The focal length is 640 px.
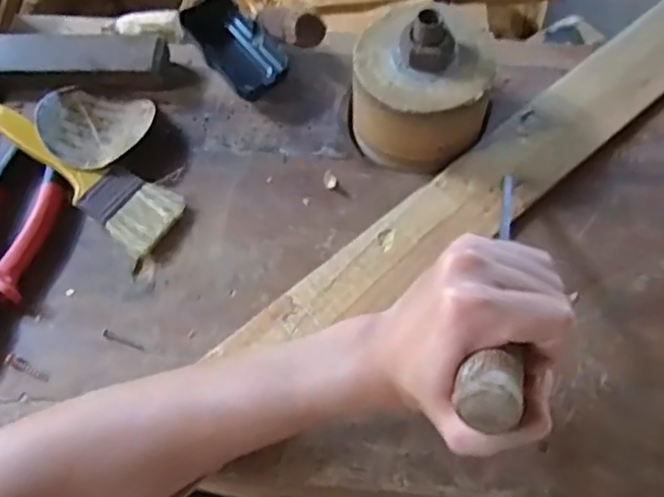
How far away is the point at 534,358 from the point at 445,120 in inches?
7.87

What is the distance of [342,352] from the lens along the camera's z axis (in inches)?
13.63

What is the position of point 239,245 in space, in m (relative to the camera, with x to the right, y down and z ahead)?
(-0.068, -0.003, 0.465)

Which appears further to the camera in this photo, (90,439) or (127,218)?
(127,218)

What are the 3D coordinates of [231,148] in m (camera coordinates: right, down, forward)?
(-0.080, -0.079, 0.501)

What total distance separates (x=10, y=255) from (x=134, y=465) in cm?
20.2

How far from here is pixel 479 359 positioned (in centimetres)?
28.4

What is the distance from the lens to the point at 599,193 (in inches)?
18.44

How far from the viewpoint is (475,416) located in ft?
0.909

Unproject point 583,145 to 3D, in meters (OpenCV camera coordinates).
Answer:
(0.190, -0.078, 0.481)

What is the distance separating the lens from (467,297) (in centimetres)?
28.5

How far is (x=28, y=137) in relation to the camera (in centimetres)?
46.6

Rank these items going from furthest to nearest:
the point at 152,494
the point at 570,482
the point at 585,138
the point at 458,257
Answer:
the point at 585,138
the point at 570,482
the point at 152,494
the point at 458,257

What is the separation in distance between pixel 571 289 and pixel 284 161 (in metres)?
0.228

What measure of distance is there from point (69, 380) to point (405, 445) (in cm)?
22.7

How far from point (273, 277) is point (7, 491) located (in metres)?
0.209

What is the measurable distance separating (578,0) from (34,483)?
0.681m

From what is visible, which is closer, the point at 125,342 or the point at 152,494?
the point at 152,494

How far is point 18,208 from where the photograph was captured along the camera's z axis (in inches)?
18.37

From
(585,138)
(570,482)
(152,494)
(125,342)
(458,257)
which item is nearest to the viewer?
(458,257)

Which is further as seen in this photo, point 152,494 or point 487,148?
point 487,148

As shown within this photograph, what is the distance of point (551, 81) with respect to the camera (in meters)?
0.519

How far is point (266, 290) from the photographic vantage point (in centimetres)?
45.0
